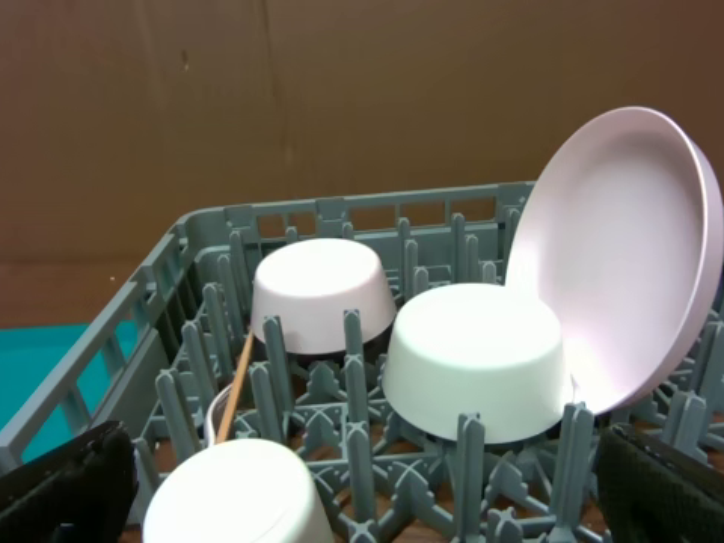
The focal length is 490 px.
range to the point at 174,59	54.7 centimetres
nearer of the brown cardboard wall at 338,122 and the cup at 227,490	the cup
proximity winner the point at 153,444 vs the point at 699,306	the point at 699,306
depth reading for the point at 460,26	50.8 centimetres
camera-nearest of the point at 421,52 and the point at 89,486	the point at 89,486
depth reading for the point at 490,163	57.0 centimetres
